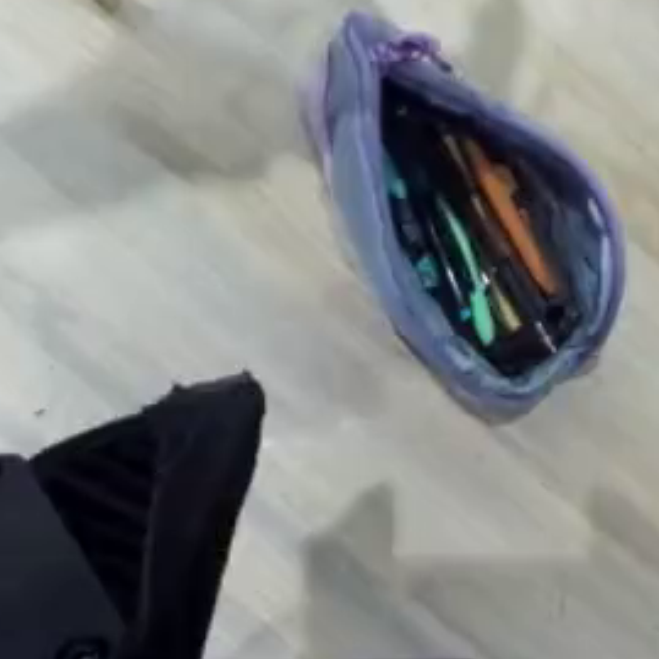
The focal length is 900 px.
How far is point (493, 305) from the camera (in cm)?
46.9
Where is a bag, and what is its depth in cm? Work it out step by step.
Pixel: (491, 258)
Edges: (326, 61), (589, 362)
Size in pixels = √((589 - 326)² + (362 - 61)²) = 400 px
True size ≈ 20.3 cm
Distance from the camera = focal length · true size / size in pixels = 900 · 20.3 / 400 = 45.7 cm
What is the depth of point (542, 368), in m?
0.458
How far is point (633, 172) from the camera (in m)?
0.516
